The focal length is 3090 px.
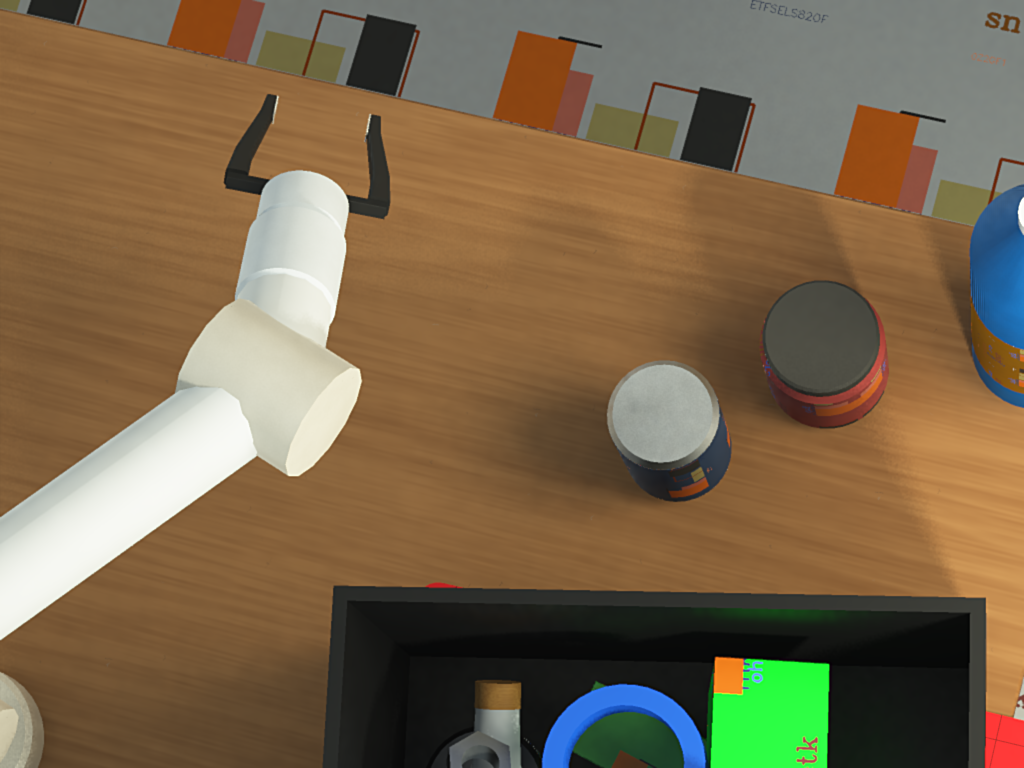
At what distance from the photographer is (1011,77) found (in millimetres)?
3093

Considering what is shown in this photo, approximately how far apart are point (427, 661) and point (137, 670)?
8.10 inches

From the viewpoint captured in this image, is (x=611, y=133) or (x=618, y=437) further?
(x=611, y=133)

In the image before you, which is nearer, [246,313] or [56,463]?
[246,313]

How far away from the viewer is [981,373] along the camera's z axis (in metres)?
2.10

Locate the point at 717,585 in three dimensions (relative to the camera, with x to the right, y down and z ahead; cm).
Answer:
(14.0, 13.7, 210.7)

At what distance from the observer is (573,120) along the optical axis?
3151mm

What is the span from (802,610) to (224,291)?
1.799 feet

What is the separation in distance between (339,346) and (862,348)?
385 mm

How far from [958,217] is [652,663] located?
108.9 cm

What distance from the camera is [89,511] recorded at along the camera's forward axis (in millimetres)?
1853

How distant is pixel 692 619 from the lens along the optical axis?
192.5 centimetres

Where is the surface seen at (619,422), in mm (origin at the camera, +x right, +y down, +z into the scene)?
(71, 25, 2032)

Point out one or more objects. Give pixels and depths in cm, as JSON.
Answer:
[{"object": "can", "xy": [670, 430], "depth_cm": 202.5}]

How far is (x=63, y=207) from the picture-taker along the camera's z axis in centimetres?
224.7

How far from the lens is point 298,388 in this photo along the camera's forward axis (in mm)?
1865

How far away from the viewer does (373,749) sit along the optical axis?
6.561 ft
